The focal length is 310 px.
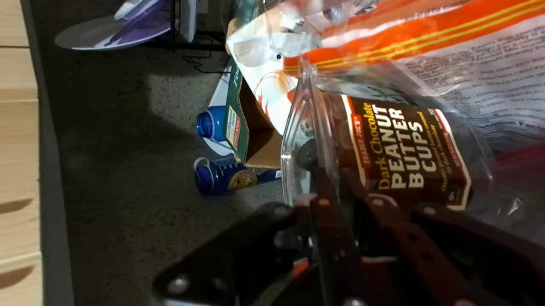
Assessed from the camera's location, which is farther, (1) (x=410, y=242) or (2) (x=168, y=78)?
(2) (x=168, y=78)

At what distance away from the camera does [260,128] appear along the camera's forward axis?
2.036 ft

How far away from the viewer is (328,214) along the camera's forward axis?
0.12 m

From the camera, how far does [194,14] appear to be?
0.74 meters

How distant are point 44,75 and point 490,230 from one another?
1.04m

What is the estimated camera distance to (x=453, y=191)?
7.19 inches

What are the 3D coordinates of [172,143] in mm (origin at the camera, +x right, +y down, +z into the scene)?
(-359, -35, 1092)

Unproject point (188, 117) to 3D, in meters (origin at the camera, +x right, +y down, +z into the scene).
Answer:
(-0.316, -0.132, 1.146)

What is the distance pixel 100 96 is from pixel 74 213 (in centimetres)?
38.1

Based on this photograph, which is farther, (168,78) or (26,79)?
(168,78)

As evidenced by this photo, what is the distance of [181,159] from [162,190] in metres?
0.17

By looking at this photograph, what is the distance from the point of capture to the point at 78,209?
2.468 ft

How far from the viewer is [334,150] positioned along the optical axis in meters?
0.17

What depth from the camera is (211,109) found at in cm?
79.0

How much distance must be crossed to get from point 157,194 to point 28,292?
23.89 inches

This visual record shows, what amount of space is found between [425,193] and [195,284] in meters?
0.14

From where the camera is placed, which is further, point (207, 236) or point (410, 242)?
point (207, 236)

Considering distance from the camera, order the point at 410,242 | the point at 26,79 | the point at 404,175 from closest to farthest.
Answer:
the point at 410,242 < the point at 404,175 < the point at 26,79

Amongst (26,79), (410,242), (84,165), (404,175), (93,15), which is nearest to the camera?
(410,242)

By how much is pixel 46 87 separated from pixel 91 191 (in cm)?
32.2

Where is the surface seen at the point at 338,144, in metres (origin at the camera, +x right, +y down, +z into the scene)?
(0.036, -0.005, 0.177)

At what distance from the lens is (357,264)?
85 millimetres

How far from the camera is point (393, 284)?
8.7cm
